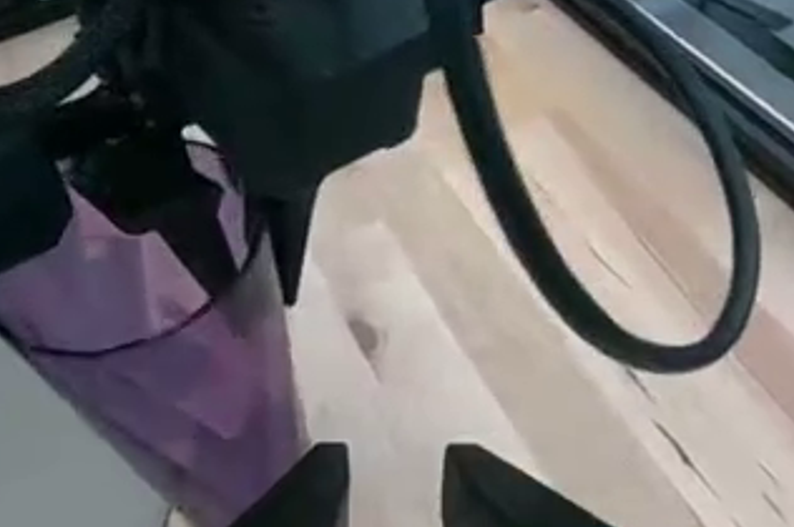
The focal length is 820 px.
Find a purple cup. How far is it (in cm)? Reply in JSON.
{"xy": [157, 352], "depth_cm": 22.0}
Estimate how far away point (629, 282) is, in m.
0.40
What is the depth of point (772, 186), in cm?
41.8
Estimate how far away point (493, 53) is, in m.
0.53
